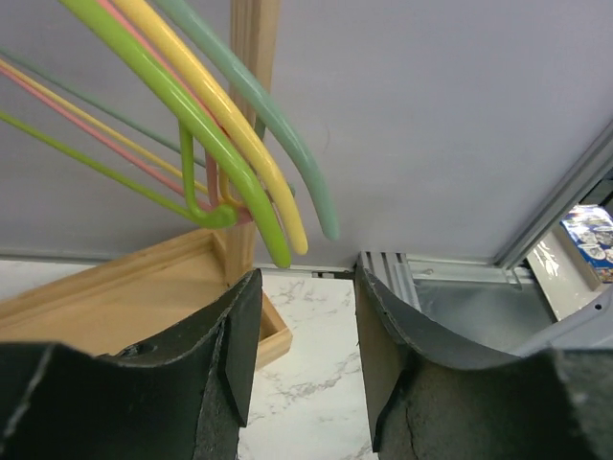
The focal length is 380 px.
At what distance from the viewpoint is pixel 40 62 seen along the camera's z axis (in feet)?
1.351

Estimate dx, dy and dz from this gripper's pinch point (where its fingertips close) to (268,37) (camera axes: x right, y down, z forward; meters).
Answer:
(-0.032, -0.168, 0.139)

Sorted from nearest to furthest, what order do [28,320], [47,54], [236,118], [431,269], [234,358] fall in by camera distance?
[234,358] → [236,118] → [47,54] → [28,320] → [431,269]

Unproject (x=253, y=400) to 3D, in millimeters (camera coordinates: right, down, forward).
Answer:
(-79, 226, 501)

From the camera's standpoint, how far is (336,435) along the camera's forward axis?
19.28 inches

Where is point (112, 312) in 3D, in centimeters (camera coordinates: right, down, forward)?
(-29.0, 11.8, 54.1)

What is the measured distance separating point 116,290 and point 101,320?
0.162 feet

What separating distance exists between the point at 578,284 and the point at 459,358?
83.6 cm

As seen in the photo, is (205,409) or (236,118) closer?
(205,409)

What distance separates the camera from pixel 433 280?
2.279 feet

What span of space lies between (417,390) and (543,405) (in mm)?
30

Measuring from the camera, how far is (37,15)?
1.244 ft

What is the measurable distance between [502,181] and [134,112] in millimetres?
550

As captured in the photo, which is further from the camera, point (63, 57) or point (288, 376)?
point (288, 376)

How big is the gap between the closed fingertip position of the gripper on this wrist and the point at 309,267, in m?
0.546

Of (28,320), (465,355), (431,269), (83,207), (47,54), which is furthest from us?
(431,269)

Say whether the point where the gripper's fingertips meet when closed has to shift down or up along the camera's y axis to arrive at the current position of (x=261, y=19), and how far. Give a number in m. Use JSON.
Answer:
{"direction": "up", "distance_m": 0.175}

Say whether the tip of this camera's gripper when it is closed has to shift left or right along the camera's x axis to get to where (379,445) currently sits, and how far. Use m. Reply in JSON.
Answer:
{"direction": "right", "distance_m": 0.019}

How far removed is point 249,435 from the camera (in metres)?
0.472

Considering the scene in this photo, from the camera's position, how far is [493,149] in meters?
0.553

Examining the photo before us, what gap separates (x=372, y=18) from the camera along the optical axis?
40.6 cm

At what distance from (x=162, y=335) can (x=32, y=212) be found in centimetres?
63.8

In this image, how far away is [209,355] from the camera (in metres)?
0.073

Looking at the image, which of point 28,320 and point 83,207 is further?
point 83,207

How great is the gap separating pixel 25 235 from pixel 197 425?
709 mm

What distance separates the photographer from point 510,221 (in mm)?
677

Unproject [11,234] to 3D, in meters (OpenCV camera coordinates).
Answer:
(-0.493, 0.004, 0.608)
